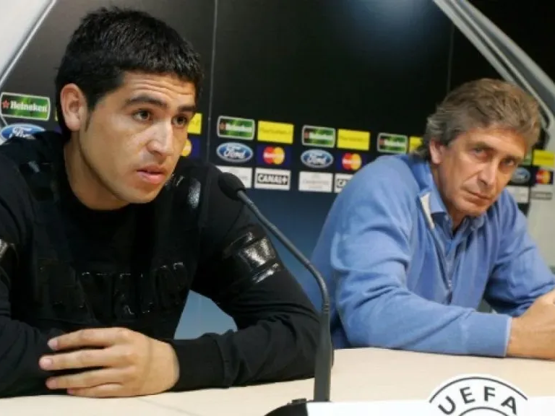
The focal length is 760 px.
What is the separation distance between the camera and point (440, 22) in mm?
3008

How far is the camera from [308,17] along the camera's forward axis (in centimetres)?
266

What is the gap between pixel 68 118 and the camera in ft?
4.09

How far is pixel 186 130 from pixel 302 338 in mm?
378

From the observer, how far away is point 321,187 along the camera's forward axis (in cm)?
278

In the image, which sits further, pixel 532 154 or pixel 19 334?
pixel 532 154

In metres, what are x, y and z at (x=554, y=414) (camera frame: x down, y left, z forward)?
(0.21, -0.29, 0.78)

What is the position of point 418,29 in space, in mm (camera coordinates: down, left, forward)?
(-694, -547, 2949)

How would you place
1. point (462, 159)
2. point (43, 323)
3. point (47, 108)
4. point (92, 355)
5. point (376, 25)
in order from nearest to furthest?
point (92, 355) < point (43, 323) < point (462, 159) < point (47, 108) < point (376, 25)

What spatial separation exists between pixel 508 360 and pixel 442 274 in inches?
14.8

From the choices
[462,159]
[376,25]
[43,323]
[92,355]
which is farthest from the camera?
[376,25]

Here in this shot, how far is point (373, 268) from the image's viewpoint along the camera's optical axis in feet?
4.87

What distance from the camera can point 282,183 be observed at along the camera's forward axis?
2.67 m

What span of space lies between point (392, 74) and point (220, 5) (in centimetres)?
76

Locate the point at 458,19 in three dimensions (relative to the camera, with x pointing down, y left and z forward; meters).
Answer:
(-0.76, -0.73, 3.06)

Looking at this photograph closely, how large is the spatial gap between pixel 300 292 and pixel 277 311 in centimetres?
6

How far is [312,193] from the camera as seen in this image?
2.76 m

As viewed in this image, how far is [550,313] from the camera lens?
1416mm

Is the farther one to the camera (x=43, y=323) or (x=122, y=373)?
(x=43, y=323)

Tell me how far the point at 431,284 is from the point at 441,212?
17 centimetres

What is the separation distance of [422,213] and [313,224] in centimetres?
110

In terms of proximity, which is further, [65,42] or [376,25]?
[376,25]

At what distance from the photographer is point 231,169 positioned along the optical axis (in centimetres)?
256
